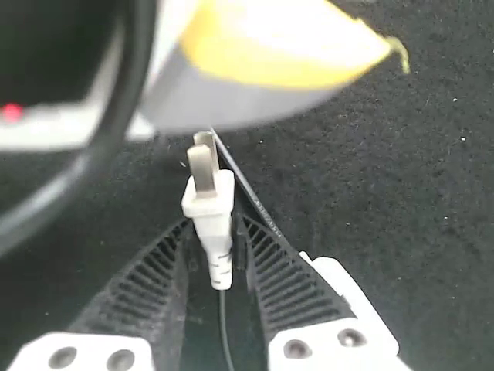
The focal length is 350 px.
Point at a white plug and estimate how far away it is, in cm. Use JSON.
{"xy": [210, 189], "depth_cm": 11.1}
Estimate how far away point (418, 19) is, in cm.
19.9
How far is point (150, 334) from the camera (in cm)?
8.0
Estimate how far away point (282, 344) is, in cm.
7.4
